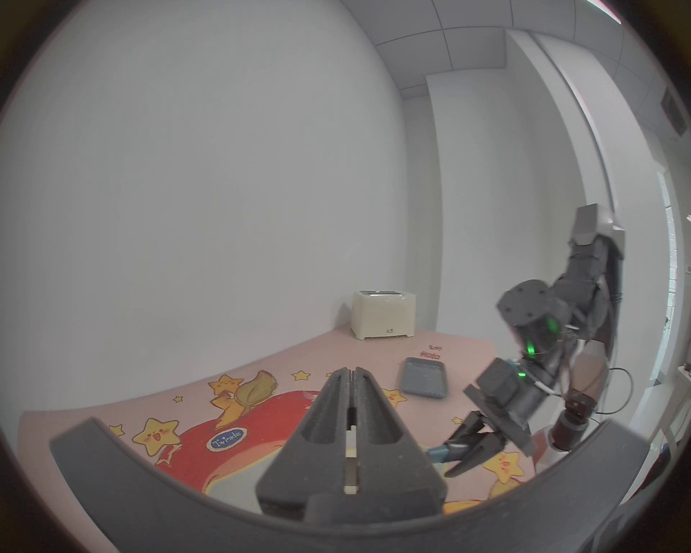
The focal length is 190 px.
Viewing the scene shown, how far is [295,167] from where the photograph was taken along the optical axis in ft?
1.682

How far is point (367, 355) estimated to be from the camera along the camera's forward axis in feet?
1.721

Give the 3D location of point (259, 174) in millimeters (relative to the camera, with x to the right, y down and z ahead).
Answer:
(-217, -257, 416)

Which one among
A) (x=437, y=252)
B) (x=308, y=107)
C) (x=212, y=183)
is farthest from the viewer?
(x=437, y=252)

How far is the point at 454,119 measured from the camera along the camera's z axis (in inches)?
44.25

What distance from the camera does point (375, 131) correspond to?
0.984 metres

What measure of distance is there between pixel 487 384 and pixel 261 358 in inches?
19.34

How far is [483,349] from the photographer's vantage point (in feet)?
1.771

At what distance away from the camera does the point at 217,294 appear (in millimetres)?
356

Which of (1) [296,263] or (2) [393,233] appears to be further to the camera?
(2) [393,233]

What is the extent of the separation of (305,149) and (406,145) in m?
1.569

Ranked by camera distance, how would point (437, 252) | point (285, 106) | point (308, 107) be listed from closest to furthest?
point (285, 106) < point (308, 107) < point (437, 252)

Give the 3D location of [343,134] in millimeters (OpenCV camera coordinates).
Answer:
(-7, -618, 708)

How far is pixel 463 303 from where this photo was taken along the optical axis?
1.237 metres

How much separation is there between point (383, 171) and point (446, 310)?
3.523 feet

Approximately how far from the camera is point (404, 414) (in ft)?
0.927

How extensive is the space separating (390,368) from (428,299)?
4.055ft

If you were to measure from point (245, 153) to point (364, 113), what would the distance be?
0.848 metres

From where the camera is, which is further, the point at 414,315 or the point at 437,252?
the point at 437,252

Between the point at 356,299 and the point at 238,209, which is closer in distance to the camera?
the point at 238,209

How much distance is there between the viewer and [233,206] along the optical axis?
1.217 ft

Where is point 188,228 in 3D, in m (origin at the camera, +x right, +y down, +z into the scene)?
(-0.304, -0.092, 0.293)

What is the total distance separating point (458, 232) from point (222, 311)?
1442 millimetres
